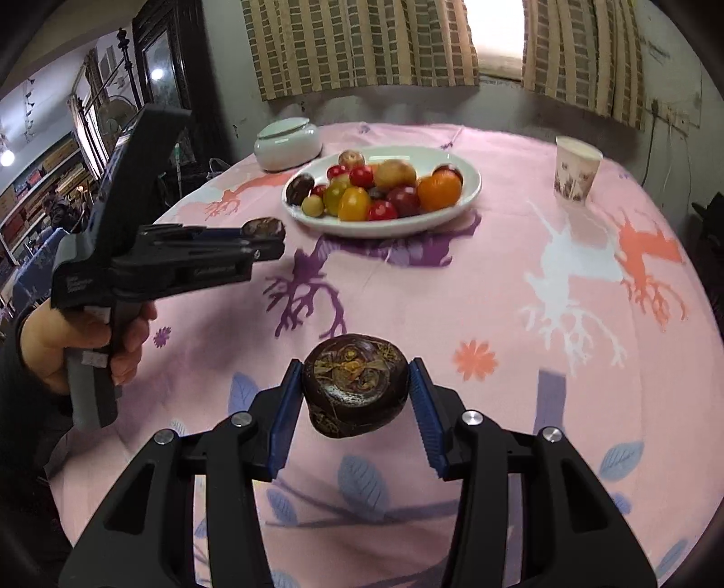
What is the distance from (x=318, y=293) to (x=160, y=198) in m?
1.81

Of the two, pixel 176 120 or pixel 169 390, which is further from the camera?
pixel 169 390

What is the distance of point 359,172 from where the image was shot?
11.73 inches

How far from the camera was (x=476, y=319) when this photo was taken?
0.20 m

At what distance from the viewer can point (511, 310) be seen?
200 mm

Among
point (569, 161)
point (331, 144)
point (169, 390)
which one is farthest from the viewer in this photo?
point (331, 144)

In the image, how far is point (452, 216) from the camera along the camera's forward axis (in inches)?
10.22

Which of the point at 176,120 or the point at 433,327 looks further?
the point at 433,327

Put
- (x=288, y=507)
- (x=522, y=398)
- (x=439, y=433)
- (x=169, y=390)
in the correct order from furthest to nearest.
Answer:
(x=169, y=390) > (x=522, y=398) > (x=288, y=507) > (x=439, y=433)

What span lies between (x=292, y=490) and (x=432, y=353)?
0.431ft

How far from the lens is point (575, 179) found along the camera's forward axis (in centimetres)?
25.7

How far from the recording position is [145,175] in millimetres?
98

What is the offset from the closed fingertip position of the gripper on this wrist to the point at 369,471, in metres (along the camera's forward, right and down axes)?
(0.012, 0.005, 0.067)

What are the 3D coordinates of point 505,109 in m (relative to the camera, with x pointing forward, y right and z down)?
(0.730, 0.527, -0.667)

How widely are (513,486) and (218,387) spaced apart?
0.22 metres

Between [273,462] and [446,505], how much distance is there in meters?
0.12

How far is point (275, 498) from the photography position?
13.1 centimetres

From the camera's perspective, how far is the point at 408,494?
0.13 metres

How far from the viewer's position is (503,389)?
16.0cm

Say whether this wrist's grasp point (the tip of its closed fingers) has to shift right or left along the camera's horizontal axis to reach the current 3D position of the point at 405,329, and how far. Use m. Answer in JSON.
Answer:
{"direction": "right", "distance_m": 0.034}

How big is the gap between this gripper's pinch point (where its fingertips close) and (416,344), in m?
0.08

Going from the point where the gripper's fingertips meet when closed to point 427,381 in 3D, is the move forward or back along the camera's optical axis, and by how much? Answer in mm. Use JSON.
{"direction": "back", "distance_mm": 30}

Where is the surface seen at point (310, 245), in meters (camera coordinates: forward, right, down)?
(0.295, -0.053, -0.054)

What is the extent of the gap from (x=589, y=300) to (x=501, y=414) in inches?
5.55

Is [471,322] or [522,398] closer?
[522,398]

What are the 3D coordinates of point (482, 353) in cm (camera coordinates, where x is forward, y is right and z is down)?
(18.1, 8.8, 4.2)

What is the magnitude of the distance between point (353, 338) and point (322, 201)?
0.23m
